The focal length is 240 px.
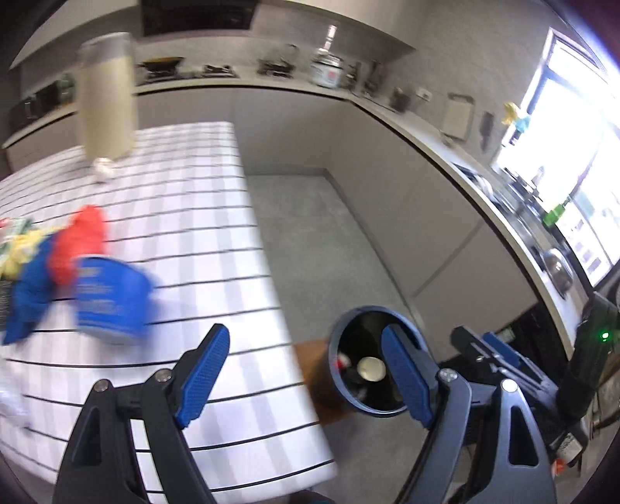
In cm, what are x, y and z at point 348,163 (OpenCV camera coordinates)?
(36.3, -78.3, 171.3)

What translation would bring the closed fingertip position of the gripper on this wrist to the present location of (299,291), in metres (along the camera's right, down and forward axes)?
(-0.016, 0.118, 1.176)

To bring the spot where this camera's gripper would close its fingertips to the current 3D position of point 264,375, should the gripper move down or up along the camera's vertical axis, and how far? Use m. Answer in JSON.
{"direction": "down", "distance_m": 0.062}

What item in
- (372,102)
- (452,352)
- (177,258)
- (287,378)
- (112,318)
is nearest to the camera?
(112,318)

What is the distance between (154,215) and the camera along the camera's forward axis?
26.5cm

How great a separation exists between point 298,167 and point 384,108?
0.90 m

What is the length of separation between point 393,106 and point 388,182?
0.95 metres

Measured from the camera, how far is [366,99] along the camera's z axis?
1.56 meters

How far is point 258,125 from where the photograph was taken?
59.78 inches

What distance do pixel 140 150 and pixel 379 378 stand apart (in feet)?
2.57

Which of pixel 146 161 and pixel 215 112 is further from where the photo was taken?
pixel 215 112

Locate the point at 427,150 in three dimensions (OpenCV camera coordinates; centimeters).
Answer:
(66.3, -60.2, 102.3)

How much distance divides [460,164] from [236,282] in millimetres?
1444

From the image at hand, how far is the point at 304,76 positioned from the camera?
64.54 inches

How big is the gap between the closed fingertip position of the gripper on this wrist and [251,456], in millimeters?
125

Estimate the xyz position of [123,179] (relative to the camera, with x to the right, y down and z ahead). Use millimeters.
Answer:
(-302, -141, 295)

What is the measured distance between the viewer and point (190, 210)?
0.28 m

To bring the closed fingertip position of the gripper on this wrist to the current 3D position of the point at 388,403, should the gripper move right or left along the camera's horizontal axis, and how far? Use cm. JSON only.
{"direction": "right", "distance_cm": 19.8}

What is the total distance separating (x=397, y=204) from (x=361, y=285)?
548mm

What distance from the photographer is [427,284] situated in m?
1.20

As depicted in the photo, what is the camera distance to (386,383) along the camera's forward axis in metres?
0.54

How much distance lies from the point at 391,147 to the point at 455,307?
1008 millimetres

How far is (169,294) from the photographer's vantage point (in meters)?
0.21

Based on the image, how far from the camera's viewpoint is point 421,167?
1.10 m

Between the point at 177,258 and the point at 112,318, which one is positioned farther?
the point at 177,258

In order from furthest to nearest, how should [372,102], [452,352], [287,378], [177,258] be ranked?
[372,102], [452,352], [177,258], [287,378]

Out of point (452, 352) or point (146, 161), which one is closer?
point (146, 161)
